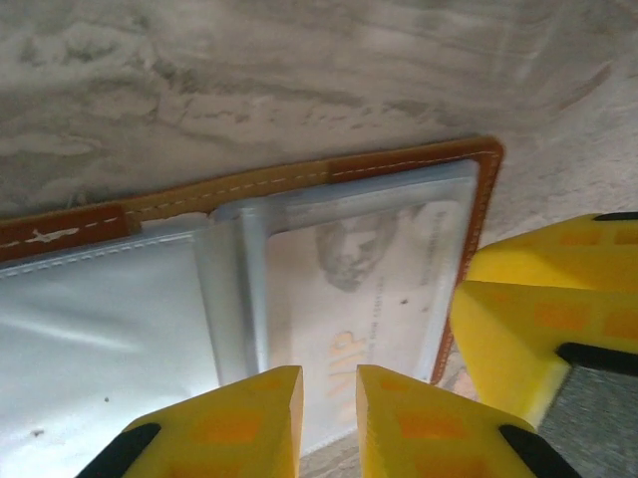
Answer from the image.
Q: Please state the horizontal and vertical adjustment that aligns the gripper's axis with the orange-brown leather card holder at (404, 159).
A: right: 0.019 metres; up: 0.047 metres
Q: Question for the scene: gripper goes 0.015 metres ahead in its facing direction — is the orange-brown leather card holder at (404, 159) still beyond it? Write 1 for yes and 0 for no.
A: 1
